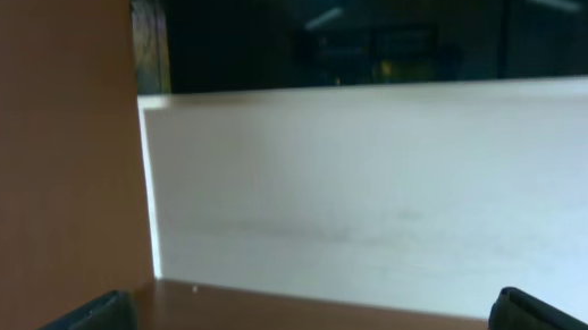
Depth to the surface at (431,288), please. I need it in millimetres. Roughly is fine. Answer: 602 mm.
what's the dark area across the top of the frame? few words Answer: dark reflective surface, probably glass
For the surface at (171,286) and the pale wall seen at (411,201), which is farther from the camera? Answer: The surface at (171,286).
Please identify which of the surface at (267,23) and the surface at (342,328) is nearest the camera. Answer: The surface at (342,328).
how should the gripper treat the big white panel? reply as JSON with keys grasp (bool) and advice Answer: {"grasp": false, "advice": "treat it as a fixed flat surface and avoid hitting it"}
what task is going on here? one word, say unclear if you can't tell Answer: unclear
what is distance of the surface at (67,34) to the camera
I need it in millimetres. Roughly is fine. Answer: 621 mm.
